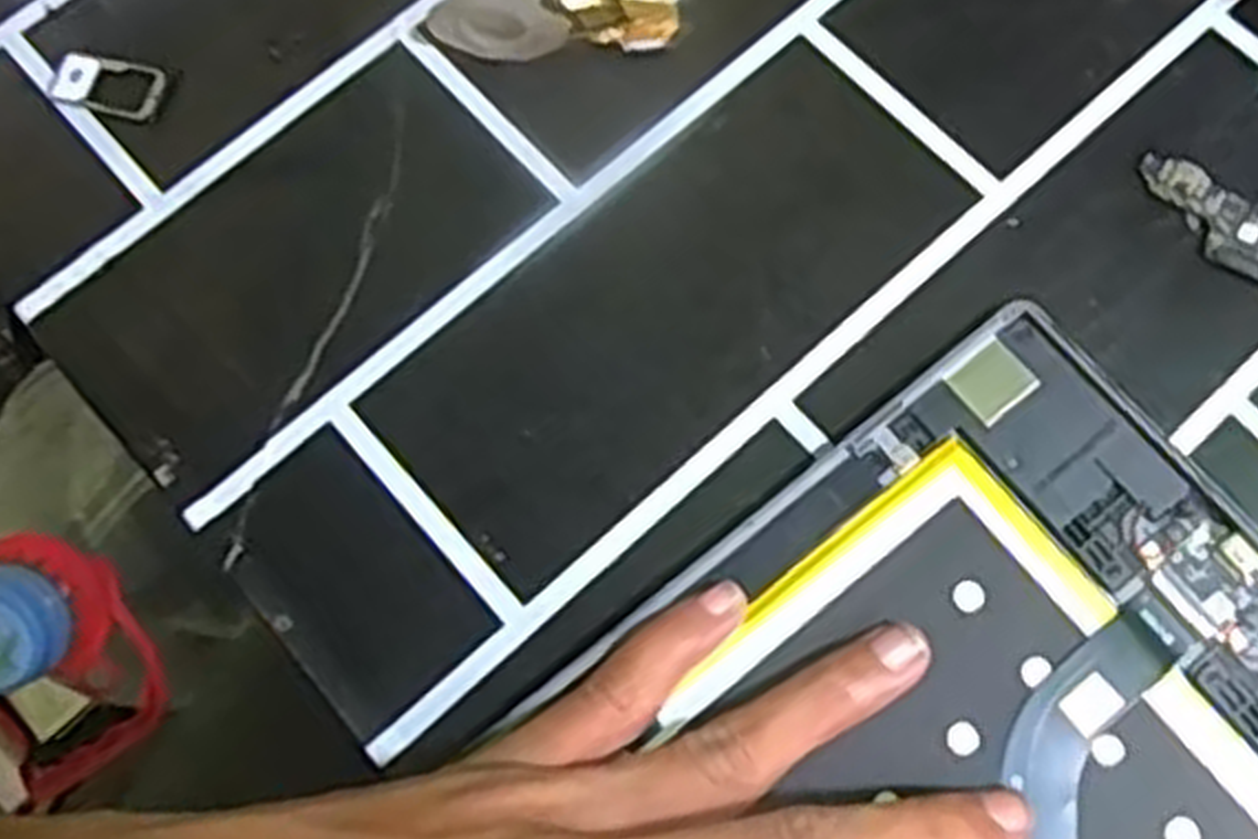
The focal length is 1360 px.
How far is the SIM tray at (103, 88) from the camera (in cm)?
34.4
